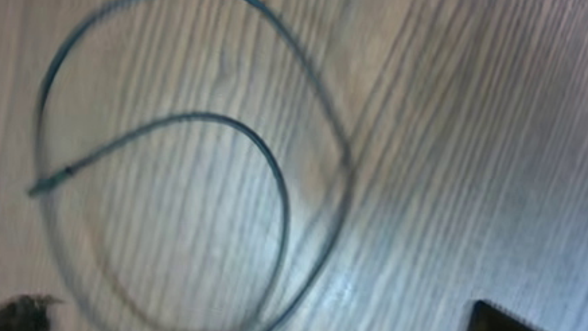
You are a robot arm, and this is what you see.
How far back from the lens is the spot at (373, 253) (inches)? approximately 10.3 in
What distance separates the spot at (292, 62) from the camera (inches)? approximately 10.2 in
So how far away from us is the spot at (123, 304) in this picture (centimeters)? approximately 28.7 cm
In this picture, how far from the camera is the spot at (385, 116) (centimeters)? approximately 25.4 cm
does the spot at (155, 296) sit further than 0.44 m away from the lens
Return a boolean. false
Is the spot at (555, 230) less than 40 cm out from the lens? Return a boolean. true
